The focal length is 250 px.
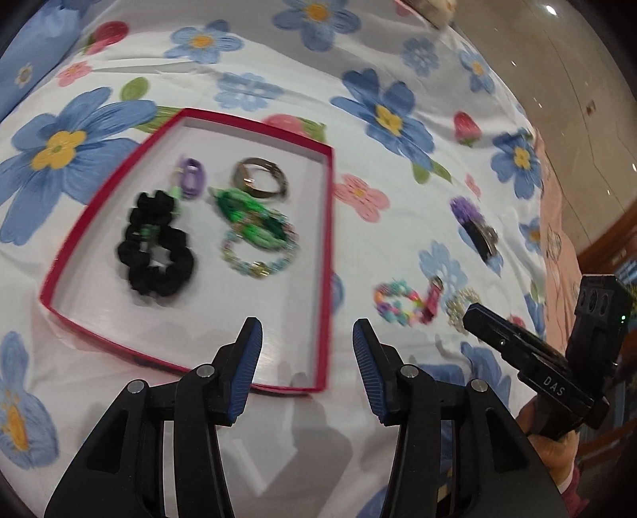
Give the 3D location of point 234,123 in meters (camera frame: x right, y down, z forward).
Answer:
(-0.095, -0.181, 0.274)

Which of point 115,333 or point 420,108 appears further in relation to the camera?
point 420,108

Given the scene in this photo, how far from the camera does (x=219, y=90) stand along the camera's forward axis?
0.313 m

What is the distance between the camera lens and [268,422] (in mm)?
132

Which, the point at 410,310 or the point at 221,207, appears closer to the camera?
the point at 221,207

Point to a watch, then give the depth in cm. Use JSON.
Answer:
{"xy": [261, 181], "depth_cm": 25.7}

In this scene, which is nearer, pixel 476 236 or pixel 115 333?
pixel 115 333

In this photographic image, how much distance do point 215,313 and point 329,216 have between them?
0.443 feet

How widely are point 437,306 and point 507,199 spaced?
1.991 feet

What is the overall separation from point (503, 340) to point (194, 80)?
51.1cm

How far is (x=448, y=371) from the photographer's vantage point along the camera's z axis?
7.20 inches

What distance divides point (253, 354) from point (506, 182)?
2.752 feet

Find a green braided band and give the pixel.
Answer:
(251, 217)

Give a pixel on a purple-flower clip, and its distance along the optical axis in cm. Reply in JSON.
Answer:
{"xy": [474, 223], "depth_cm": 38.9}

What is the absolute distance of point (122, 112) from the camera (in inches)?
8.43

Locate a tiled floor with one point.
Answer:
(557,60)

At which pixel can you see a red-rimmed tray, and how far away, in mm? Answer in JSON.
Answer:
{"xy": [327, 255], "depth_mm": 208}

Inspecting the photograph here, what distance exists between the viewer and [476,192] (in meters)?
0.553

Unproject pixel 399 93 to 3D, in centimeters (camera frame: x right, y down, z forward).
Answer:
(22.1, -40.4, 45.5)

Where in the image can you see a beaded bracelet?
(259, 259)

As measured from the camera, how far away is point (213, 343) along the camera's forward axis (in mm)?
157

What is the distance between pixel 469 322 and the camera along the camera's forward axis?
0.151m

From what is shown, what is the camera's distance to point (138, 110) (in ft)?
0.743
